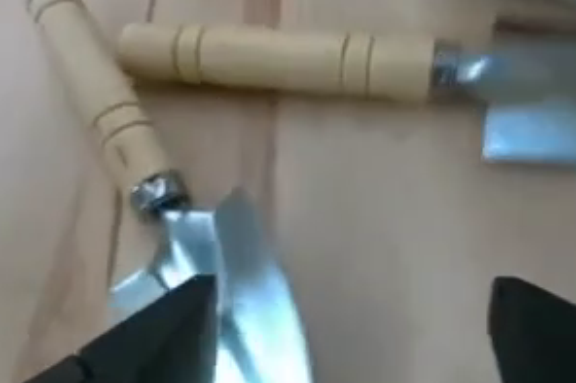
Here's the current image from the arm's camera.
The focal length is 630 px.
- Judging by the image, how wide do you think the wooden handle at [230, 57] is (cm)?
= 1.7
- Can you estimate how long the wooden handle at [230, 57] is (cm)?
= 9.5
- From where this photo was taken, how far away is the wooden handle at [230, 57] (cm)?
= 18.6
